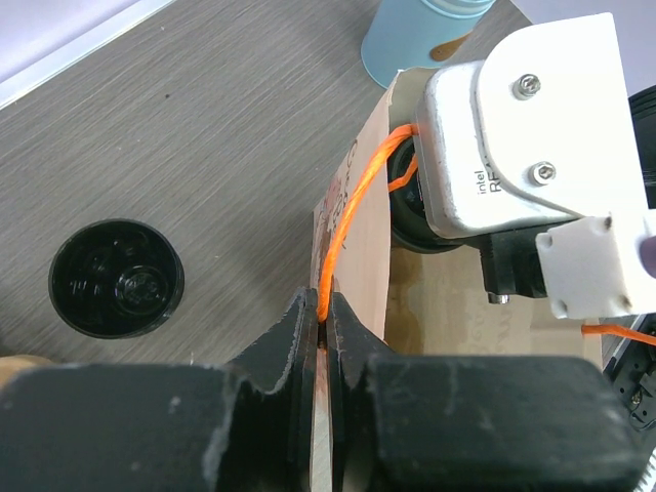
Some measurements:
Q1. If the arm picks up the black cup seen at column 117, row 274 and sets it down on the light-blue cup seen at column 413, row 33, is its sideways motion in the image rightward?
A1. Yes

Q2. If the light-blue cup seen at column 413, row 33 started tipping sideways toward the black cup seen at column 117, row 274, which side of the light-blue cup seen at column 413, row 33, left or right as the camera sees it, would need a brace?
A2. Left

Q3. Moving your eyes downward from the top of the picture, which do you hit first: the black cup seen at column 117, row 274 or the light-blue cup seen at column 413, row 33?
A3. The light-blue cup

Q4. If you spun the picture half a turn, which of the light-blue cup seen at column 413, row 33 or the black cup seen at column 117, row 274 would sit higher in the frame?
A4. The black cup

